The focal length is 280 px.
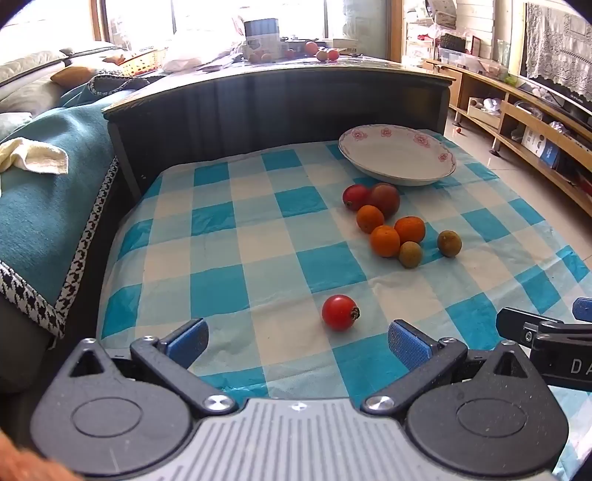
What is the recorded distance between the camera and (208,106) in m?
0.358

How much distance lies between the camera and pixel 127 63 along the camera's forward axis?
2.774 ft

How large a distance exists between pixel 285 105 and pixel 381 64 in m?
0.225

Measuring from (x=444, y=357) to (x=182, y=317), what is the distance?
0.206 metres

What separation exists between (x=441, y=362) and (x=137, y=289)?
0.263m

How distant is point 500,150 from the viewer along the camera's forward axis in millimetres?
1111

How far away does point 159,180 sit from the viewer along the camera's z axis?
0.380m

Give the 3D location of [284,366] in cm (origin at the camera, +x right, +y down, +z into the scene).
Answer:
(-1.0, 8.3, 18.9)

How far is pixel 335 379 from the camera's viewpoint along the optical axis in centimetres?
18.1

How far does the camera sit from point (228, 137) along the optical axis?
0.401m

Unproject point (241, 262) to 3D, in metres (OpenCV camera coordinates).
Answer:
(-0.056, 0.009, 0.264)

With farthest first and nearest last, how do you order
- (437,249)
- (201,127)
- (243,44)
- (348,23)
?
(348,23) → (243,44) → (201,127) → (437,249)

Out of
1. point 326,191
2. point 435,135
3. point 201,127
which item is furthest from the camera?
point 435,135

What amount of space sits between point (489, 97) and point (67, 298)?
6.366 feet

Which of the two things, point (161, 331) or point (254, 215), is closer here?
point (161, 331)

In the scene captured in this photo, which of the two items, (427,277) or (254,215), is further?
(254,215)

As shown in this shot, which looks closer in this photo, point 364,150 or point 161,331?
point 161,331

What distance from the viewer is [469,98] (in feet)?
3.595

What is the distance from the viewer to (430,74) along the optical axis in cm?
37.2

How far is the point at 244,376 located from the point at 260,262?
4.45 inches

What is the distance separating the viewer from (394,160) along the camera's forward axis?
0.379 meters

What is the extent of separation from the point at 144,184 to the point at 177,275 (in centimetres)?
27.5

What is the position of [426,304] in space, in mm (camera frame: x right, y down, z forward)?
(112, 44, 220)
